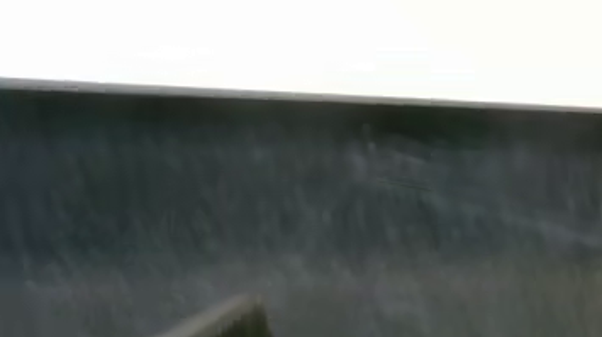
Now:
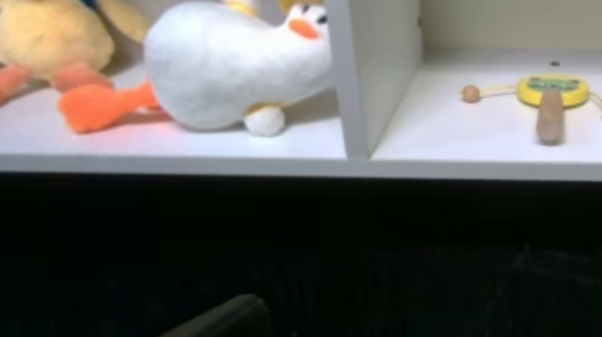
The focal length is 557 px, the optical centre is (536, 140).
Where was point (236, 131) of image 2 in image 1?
out of view
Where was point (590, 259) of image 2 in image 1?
[448, 170]
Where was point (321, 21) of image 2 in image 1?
out of view
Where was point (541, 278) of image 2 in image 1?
[384, 198]
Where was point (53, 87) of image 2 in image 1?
out of view
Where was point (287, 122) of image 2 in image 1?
out of view
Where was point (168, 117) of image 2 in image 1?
out of view
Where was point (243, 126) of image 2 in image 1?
out of view
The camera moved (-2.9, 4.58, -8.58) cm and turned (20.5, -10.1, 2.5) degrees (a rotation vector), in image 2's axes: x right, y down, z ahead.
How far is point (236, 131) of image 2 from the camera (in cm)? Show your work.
Same point in image 1: out of view, so can't triangulate
Depth by eye ~ 33.3 cm
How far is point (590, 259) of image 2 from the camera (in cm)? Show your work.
Same point in image 1: (448, 170)
Lens distortion: small
Without the rotation = (448, 170) rotated by (-20.5, 10.1, -2.5) degrees = (551, 384)
Disparity in y = 384 - 259 = 125 px
Pixels from centre = 384 - 140 = 244 px
Depth = (focal length * move down - pixels from centre * move ahead) / disparity = (557 * 4.58 - 244 * (-8.58)) / 125 = (2551.06 - (-2093.52)) / 125 = 4644.58 / 125 = 37.2 cm
